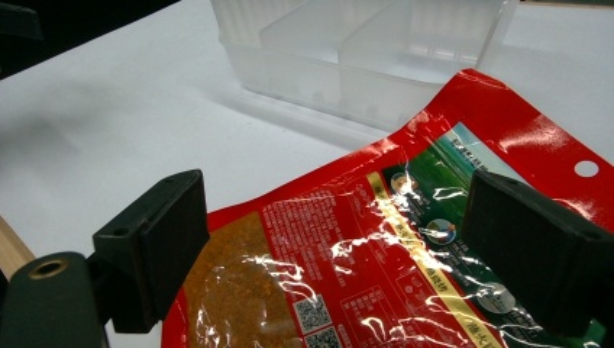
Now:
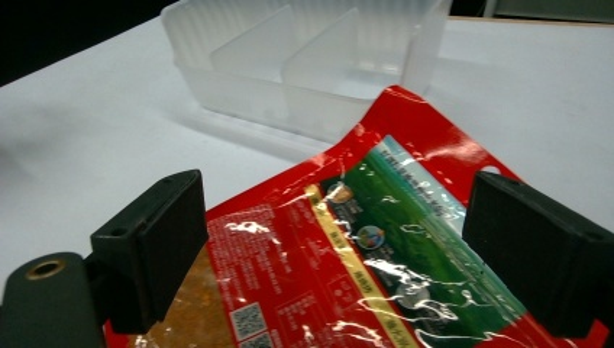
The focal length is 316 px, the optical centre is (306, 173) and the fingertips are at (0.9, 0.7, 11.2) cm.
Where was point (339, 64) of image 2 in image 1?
[391, 47]
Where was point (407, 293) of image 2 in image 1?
[485, 293]
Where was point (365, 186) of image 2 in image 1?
[432, 176]
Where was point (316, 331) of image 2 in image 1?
[387, 329]
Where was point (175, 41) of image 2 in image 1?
[221, 17]
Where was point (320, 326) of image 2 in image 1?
[391, 325]
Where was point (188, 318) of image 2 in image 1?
[250, 306]
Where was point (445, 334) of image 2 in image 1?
[537, 342]
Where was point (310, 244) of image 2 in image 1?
[374, 235]
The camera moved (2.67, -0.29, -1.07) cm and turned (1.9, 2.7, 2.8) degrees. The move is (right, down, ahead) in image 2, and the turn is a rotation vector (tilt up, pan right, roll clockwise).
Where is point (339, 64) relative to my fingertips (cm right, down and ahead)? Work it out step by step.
In image 1: (391, 47)
Lens distortion: small
With the camera's turn undone = (391, 47) rotated by (-1.9, -2.7, -2.8) degrees = (368, 57)
Disparity in x = 368 - 339 = 29 px
Pixels from centre = 368 - 306 = 62 px
Depth = (focal length * move right - pixels from centre * move ahead) / disparity = (316 * 2.67 - 62 * (-1.07)) / 29 = (843.72 - (-66.34)) / 29 = 910.06 / 29 = 31.4 cm
Right of the camera = (x - centre x) * depth / focal length = (339 - 306) * 31.4 / 316 = 3.3 cm
Down from the camera = (y - centre y) * depth / focal length = (64 - 173) * 31.4 / 316 = -10.8 cm
Offset = (right, down, depth) - fingertips = (3.3, -10.8, 31.4) - (0.9, 0.7, 11.2) = (2.4, -11.5, 20.2) cm
Would closing now pinch that exact spot? no
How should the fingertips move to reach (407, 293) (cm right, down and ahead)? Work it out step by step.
In image 1: (485, 293)
Lens distortion: small
With the camera's turn undone = (485, 293) rotated by (-1.9, -2.7, -2.8) degrees = (474, 293)
Disparity in x = 474 - 407 = 67 px
Pixels from centre = 474 - 306 = 168 px
Depth = (focal length * move right - pixels from centre * move ahead) / disparity = (316 * 2.67 - 168 * (-1.07)) / 67 = (843.72 - (-179.76)) / 67 = 1023.48 / 67 = 15.3 cm
Right of the camera = (x - centre x) * depth / focal length = (407 - 306) * 15.3 / 316 = 4.9 cm
Down from the camera = (y - centre y) * depth / focal length = (293 - 173) * 15.3 / 316 = 5.8 cm
Offset = (right, down, depth) - fingertips = (4.9, 5.8, 15.3) - (0.9, 0.7, 11.2) = (4.0, 5.1, 4.1) cm
Would closing now pinch that exact spot? no
